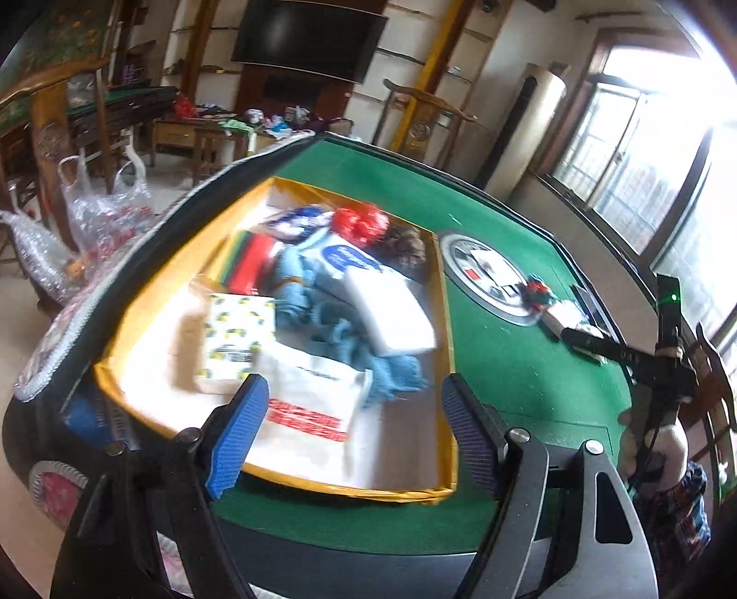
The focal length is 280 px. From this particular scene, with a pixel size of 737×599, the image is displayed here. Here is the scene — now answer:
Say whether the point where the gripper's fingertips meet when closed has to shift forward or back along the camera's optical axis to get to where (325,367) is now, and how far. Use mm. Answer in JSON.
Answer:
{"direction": "forward", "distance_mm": 41}

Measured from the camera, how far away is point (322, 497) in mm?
145

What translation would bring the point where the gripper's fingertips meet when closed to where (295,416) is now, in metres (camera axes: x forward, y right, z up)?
(0.026, -0.034, -0.031)

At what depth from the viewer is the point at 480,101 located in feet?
5.563

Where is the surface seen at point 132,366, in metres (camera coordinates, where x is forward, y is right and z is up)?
(0.145, -0.149, -0.041)

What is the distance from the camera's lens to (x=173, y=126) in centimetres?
175.3

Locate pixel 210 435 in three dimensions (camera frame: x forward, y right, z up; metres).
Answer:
(0.070, -0.043, -0.039)

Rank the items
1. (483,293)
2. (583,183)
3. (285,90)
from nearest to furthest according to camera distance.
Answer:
(483,293) < (583,183) < (285,90)

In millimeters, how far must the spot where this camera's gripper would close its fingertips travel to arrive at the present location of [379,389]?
52

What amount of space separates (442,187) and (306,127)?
1928 mm

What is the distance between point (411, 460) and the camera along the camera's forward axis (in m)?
0.179

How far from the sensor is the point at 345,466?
163 millimetres

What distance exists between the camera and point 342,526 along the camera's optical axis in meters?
0.134

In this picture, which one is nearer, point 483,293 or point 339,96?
point 483,293

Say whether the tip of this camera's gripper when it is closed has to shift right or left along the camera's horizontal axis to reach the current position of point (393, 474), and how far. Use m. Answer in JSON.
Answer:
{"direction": "right", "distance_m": 0.027}

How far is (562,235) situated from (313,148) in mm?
1681

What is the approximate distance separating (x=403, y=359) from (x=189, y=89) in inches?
122.30

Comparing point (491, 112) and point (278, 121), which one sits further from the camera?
point (278, 121)

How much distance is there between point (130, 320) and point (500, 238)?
662 millimetres

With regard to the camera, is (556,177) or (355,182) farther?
(556,177)

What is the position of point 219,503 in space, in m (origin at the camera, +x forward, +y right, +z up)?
(0.122, -0.078, -0.115)

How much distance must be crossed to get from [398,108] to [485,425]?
2.572 metres

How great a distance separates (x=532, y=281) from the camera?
420mm

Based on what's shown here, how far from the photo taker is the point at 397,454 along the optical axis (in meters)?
0.180

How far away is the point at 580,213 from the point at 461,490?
1.887 meters

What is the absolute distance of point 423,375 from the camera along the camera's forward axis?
0.219 metres

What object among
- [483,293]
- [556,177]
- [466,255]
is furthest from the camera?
[556,177]
